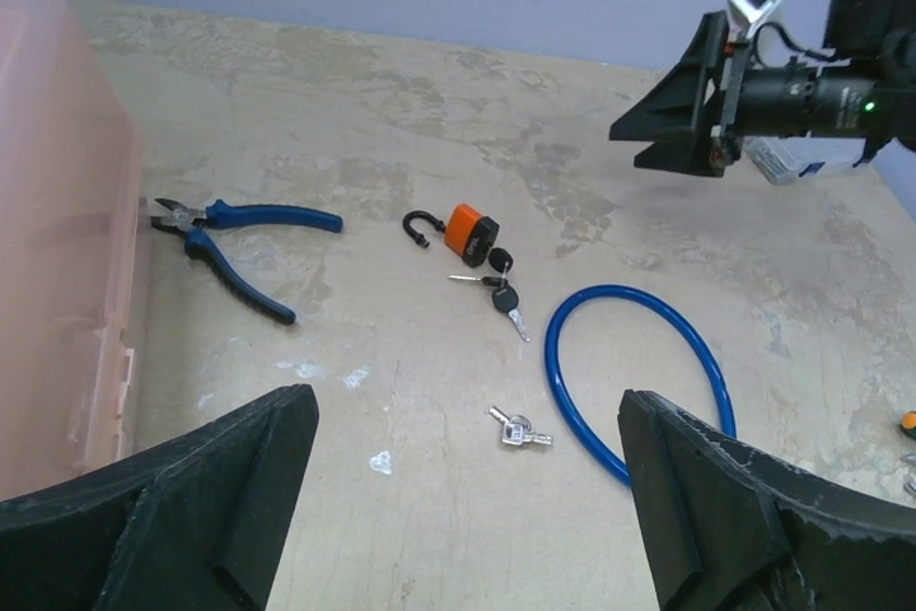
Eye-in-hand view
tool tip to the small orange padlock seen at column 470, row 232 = 14 inches
